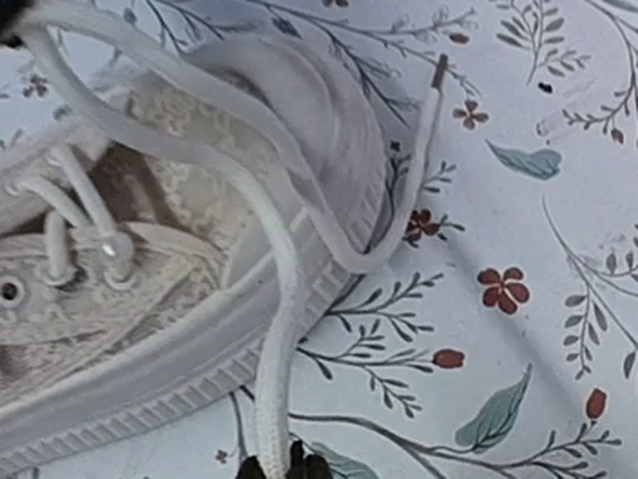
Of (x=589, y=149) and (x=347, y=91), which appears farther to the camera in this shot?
(x=589, y=149)

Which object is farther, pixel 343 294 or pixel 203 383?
pixel 343 294

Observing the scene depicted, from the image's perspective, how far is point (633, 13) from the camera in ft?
0.776

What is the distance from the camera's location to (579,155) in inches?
8.31

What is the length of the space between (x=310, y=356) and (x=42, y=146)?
10.5 cm

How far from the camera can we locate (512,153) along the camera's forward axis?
0.214 metres

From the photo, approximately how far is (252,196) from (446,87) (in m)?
0.114

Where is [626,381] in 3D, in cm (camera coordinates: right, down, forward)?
(9.7, 4.7, 17.6)

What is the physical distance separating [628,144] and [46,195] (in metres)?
0.200

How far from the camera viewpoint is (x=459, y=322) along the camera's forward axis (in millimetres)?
191

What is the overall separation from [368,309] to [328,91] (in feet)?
0.229

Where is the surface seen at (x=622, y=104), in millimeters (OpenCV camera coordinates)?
(120, -50, 218)

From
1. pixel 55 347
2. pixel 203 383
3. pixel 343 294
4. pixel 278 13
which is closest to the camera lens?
pixel 55 347

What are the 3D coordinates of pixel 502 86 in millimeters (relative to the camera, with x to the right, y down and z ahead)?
(72, -58, 227)

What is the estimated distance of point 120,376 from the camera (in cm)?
15.5

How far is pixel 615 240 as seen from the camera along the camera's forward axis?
196 mm

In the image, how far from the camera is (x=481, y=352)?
186mm

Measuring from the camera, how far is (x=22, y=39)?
0.316 feet

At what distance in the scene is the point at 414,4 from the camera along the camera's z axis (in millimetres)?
249

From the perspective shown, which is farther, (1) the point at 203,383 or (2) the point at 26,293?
(1) the point at 203,383

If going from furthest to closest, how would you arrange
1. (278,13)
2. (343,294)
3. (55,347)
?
(278,13) > (343,294) > (55,347)

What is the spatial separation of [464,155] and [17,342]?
15.8cm

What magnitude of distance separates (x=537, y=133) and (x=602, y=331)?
0.077 m
